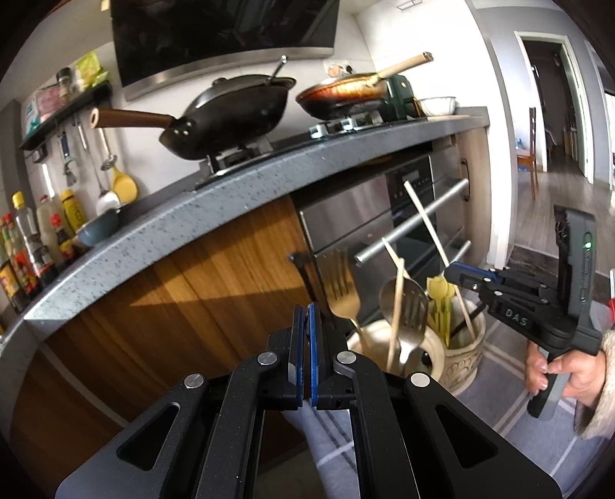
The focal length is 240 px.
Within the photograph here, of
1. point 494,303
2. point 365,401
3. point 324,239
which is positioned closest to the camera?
point 365,401

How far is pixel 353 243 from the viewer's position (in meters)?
0.425

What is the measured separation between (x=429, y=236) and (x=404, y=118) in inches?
27.56

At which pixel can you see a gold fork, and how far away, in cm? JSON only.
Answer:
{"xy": [344, 288], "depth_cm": 18.8}

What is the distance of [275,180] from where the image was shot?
0.285 metres

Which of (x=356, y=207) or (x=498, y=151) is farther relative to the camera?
(x=498, y=151)

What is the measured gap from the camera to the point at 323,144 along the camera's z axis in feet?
1.057

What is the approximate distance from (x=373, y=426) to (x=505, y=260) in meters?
1.388

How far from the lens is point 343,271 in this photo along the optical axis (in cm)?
18.7

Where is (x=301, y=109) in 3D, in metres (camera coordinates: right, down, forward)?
(-0.028, -0.609, 0.870)

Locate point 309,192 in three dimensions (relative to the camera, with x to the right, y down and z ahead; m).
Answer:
(0.003, -0.105, 0.395)

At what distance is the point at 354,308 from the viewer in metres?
0.189

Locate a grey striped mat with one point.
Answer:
[500,369]

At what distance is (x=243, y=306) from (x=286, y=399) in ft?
0.940

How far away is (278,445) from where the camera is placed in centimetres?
48.8

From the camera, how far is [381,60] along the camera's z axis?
93.9 cm

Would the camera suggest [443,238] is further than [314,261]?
Yes

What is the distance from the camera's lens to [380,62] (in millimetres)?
947

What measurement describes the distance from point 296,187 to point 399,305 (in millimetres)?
206
